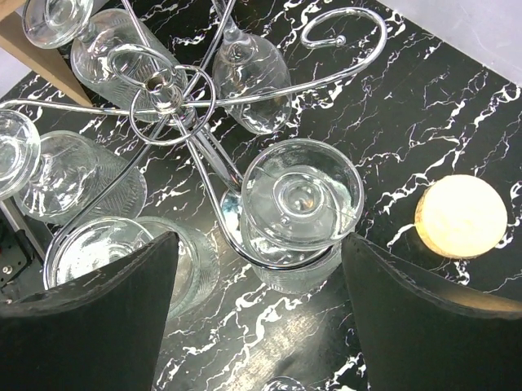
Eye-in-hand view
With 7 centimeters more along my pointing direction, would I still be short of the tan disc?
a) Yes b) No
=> a
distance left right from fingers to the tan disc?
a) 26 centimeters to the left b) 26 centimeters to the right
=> b
